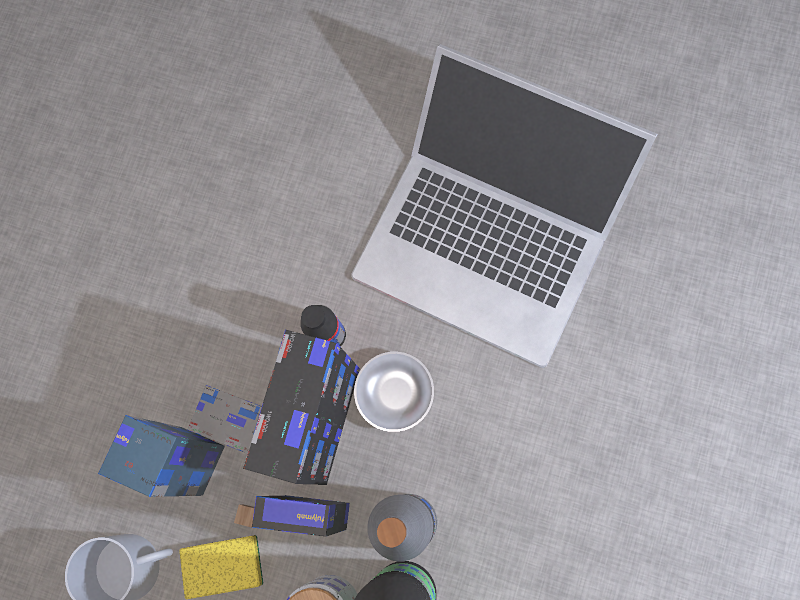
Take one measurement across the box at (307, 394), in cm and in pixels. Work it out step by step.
Physical size ≈ 16.7 cm
Edges: (284, 479), (323, 340)
Size in the image = √((323 − 284)² + (479 − 340)²) = 144 px
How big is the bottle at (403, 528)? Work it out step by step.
Physical size ≈ 8.1 cm
Edges: (367, 528), (436, 528)
Size in the image = 436 − 367 = 69 px
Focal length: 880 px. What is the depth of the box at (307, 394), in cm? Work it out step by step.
Depth = focal length × physical size ÷ size in the image = 880 × 16.7 ÷ 144 = 102.1 cm
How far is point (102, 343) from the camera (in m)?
1.303
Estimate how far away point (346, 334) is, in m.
1.278
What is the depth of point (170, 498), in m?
1.248
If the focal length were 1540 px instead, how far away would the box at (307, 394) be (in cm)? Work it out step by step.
Depth = focal length × physical size ÷ size in the image = 1540 × 16.7 ÷ 144 = 178.6 cm
